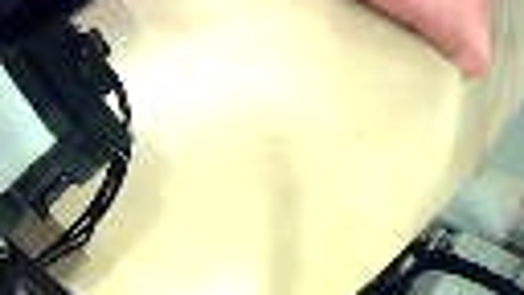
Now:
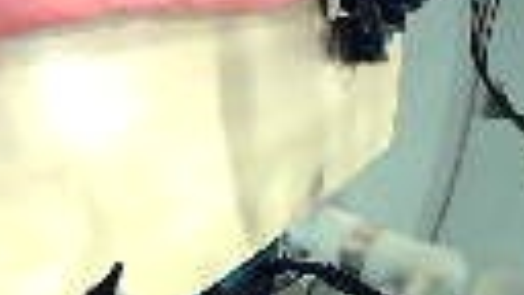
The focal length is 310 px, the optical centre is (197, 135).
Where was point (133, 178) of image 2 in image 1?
[318, 88]
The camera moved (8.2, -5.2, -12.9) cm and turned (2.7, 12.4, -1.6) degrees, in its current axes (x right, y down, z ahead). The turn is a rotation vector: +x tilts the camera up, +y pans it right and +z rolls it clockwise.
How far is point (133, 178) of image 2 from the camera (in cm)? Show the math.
In image 1: (318, 88)
Lens distortion: too large to triangulate
Depth ≈ 27.2 cm
